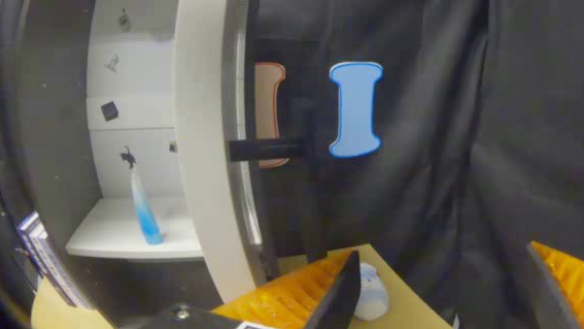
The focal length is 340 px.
When you look at this photo, can you tell me which of the two, pixel (349, 85) or pixel (442, 243), is positioned farther away from the camera that took it?
pixel (442, 243)
So how far away from us is pixel (418, 104) in this picture (mm)? No need to be exact.
1038 millimetres
How far away from the viewer does pixel (158, 135) sit (mm)? No need to be exact.
693 millimetres
Of pixel (544, 65) and pixel (526, 152), which is a longer way from the camera?
pixel (526, 152)
Distance of pixel (372, 53) from the lens (mm)? No need to be exact.
967 millimetres
